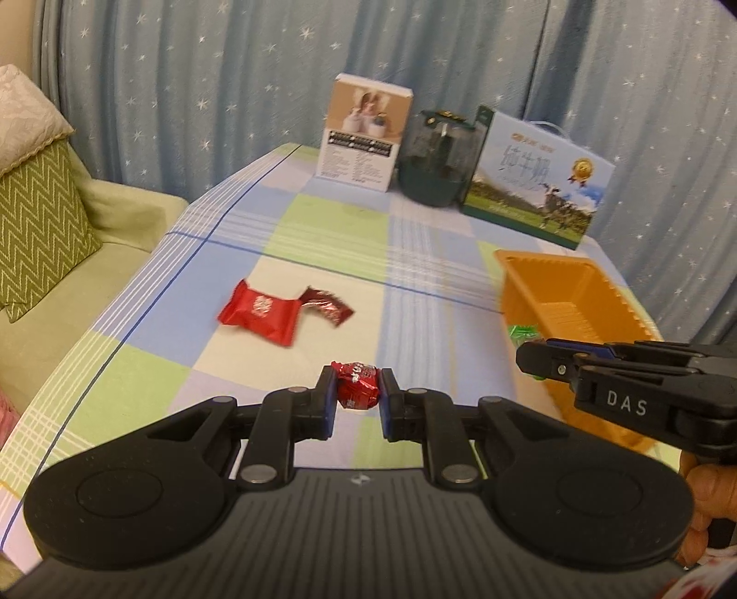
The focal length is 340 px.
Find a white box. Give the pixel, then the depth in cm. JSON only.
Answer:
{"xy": [363, 134], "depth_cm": 54.0}

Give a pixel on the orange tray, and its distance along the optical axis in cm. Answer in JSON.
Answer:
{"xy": [571, 295], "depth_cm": 44.0}

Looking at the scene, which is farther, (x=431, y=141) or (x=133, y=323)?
(x=431, y=141)

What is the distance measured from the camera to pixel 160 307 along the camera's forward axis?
11.62 inches

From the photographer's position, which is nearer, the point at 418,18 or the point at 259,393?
the point at 259,393

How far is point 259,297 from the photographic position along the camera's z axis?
0.975ft

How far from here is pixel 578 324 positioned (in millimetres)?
413

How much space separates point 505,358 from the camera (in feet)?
1.12

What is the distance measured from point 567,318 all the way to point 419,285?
0.732 ft

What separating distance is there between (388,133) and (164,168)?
749mm

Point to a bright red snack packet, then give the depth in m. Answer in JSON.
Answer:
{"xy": [258, 312], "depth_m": 0.291}

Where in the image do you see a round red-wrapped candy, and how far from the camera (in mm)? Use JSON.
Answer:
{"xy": [357, 384], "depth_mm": 136}

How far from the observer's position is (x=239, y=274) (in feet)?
1.17

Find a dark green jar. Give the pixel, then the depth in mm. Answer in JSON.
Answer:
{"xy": [435, 159], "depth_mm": 548}

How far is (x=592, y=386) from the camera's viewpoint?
121 millimetres

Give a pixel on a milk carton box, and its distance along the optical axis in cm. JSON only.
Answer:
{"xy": [536, 177], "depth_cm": 54.2}

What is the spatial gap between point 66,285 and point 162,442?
37.14 inches

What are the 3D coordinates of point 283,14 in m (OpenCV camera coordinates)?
(-0.173, -0.630, 0.581)

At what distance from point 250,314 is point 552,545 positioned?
283 millimetres

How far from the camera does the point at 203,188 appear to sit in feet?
2.87

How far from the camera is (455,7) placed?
0.57m

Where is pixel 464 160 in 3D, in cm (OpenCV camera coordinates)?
(18.1, -22.8, 54.9)

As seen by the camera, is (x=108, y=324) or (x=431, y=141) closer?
(x=108, y=324)
